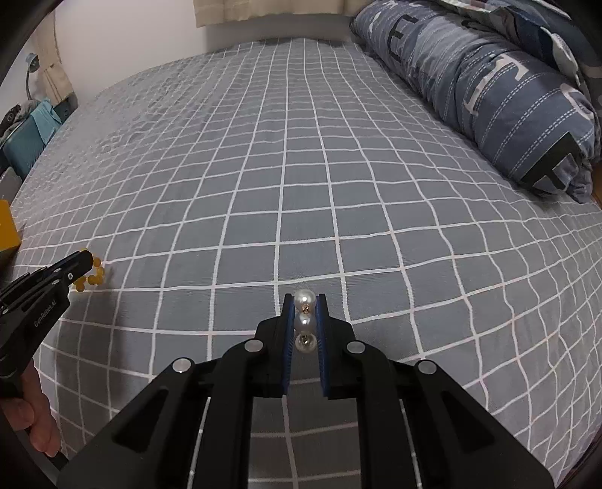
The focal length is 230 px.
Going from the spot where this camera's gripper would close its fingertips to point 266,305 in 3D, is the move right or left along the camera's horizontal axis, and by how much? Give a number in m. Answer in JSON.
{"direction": "left", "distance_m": 0.030}

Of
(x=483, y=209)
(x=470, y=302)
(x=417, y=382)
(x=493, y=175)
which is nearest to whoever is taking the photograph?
(x=417, y=382)

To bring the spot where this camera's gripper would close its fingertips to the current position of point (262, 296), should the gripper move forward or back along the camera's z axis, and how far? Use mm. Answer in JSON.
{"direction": "forward", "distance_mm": 36}

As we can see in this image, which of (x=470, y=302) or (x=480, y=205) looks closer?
(x=470, y=302)

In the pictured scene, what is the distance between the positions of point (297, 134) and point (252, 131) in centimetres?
7.6

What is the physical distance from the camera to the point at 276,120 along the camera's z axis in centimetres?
34.7

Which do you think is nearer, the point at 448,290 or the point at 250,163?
the point at 448,290

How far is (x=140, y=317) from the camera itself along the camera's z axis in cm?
14.8

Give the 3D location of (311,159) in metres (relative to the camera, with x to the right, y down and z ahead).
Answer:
(0.005, -0.103, 0.268)

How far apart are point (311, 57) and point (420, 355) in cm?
78.9

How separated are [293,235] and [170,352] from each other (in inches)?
5.48

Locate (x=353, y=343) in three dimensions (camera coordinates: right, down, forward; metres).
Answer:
(0.016, 0.034, 0.074)

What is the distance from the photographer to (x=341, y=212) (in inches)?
8.38

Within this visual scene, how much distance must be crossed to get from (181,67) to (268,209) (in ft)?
2.838

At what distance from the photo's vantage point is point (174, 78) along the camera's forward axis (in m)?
0.553

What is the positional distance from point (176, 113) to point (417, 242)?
1.771 feet

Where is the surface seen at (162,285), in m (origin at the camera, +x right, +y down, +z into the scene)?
(-0.123, 0.034, 0.167)

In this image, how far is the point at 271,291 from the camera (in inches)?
6.57

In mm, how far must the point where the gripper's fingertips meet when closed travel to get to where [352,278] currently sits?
55

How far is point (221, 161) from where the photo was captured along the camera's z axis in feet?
0.904

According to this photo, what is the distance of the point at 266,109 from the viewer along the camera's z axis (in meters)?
0.379

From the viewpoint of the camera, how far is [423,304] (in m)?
0.156

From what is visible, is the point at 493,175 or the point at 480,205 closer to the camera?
the point at 480,205

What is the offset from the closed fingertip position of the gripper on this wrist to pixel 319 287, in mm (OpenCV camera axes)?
(8, -5, 38)

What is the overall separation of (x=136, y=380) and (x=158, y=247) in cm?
12.5

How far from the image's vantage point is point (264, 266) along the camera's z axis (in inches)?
7.09

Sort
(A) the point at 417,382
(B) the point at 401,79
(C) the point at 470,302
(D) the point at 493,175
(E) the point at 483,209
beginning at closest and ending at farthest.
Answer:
(A) the point at 417,382
(C) the point at 470,302
(E) the point at 483,209
(D) the point at 493,175
(B) the point at 401,79
